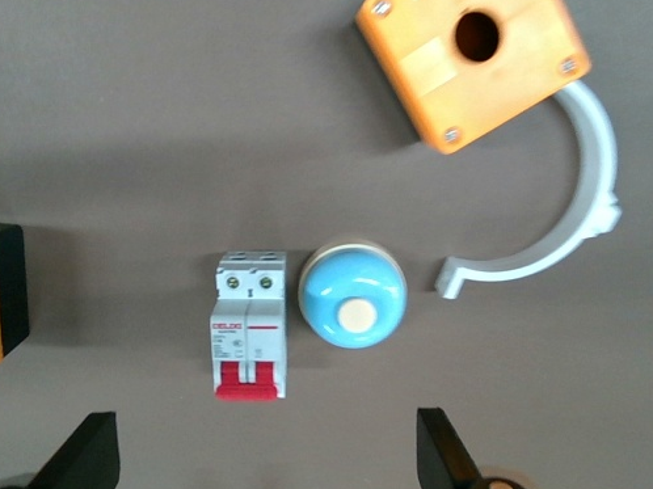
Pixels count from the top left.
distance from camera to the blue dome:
277 millimetres
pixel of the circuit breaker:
[247, 324]
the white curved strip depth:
299 millimetres
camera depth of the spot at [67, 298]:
312 millimetres
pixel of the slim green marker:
No slim green marker visible
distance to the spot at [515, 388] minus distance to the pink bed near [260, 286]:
Pink bed not visible
